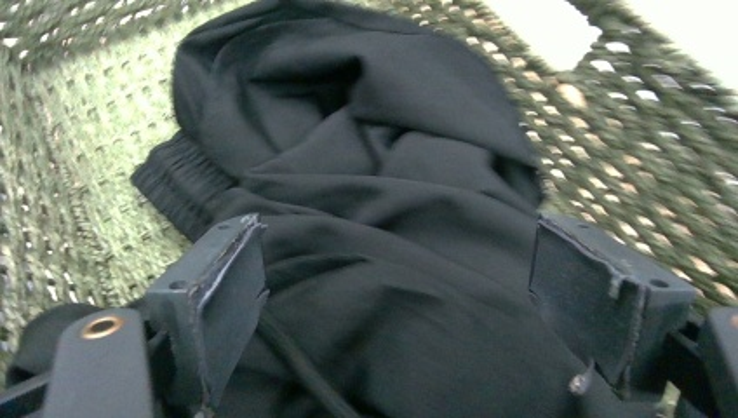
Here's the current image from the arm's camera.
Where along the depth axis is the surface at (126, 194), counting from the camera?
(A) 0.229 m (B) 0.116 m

A

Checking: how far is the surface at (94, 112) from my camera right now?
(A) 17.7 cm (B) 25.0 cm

B

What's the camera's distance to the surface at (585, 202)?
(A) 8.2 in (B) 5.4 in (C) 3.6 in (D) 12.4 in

A

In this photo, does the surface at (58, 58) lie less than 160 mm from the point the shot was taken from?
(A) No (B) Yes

A

